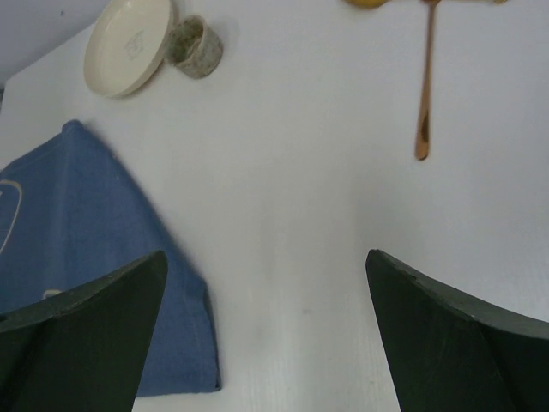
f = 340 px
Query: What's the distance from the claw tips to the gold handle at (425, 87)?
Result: 24.4 centimeters
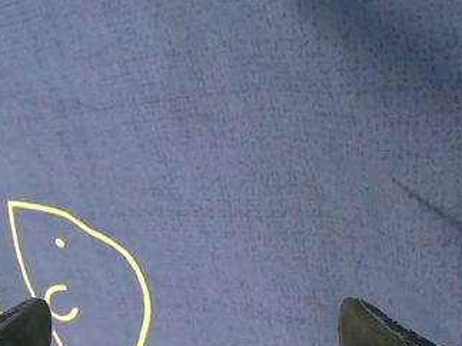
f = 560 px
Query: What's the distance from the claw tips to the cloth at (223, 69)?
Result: 13.7 centimeters
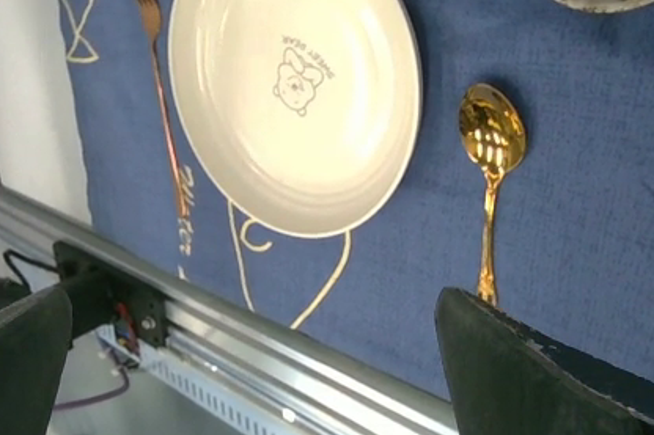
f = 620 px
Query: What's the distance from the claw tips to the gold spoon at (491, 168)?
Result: 21.3 centimeters
